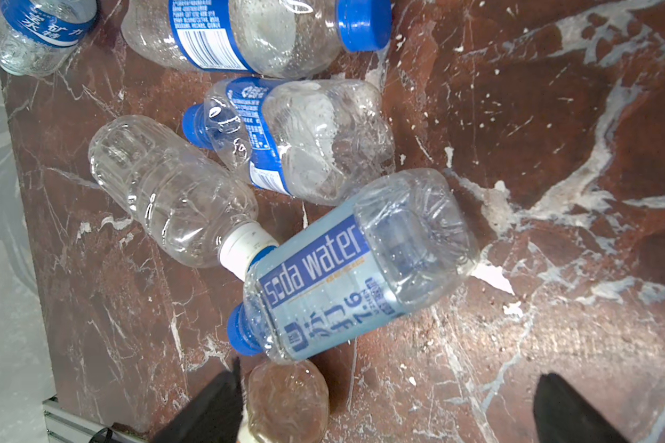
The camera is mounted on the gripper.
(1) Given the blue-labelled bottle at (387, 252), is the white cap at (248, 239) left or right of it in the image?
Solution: left
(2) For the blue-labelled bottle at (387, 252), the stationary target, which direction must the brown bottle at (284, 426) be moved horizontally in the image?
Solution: right
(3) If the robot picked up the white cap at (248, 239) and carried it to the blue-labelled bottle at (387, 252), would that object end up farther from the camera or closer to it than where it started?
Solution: closer
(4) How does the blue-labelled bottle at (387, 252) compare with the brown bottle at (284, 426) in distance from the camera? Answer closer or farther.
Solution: closer
